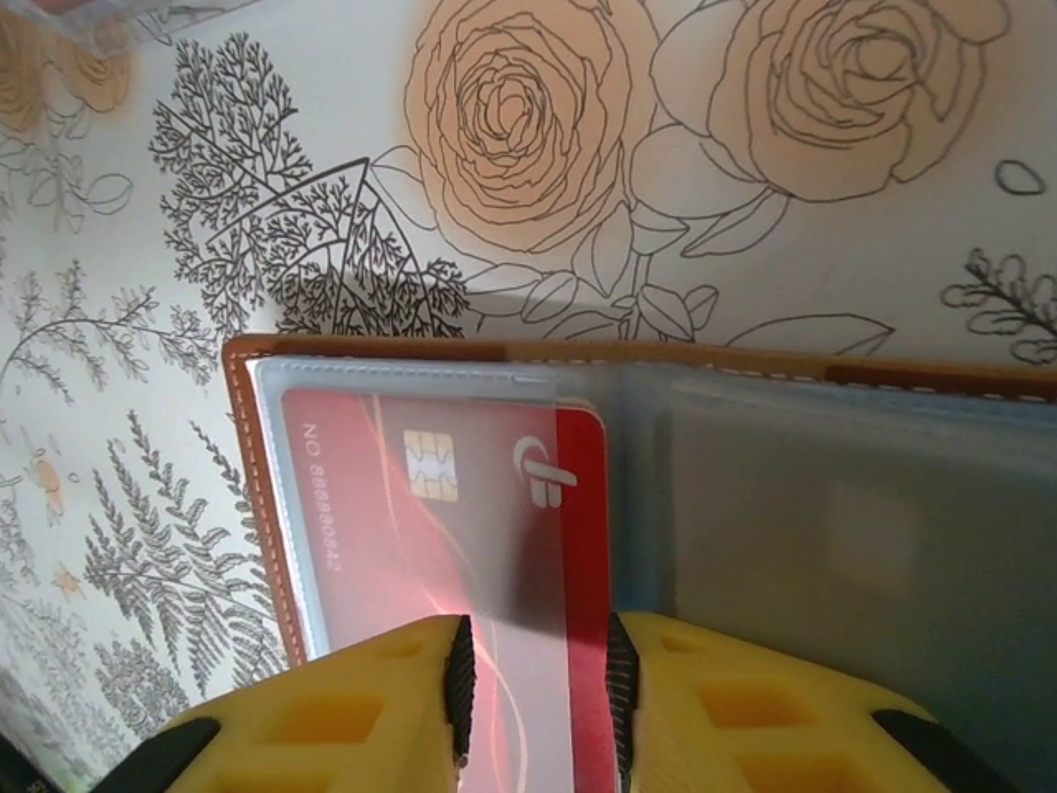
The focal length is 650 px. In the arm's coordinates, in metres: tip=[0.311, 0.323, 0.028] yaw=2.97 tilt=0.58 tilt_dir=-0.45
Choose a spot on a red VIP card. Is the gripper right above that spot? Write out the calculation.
Red VIP card: pixel (446, 504)
Spot straight below the gripper: (548, 634)
Error right in the picture ≈ -0.016 m
Error up in the picture ≈ 0.017 m
Picture right, in the arm's axes = (cos(yaw), sin(yaw)) = (cos(2.97), sin(2.97)) = (-0.985, 0.171)
Picture up, in the arm's axes = (-sin(yaw), cos(yaw)) = (-0.171, -0.985)
Move = error right × picture right + error up × picture up = -0.016 × (-0.985, 0.171) + 0.017 × (-0.171, -0.985) = (0.013, -0.019) m
New position = tip + move = (0.311, 0.323) + (0.013, -0.019) = (0.324, 0.304) m
Length of the move = √(0.013² + (-0.019)²) = 0.023 m
Lined up (within 0.02 m)? 0.023 ≥ 0.02, so no
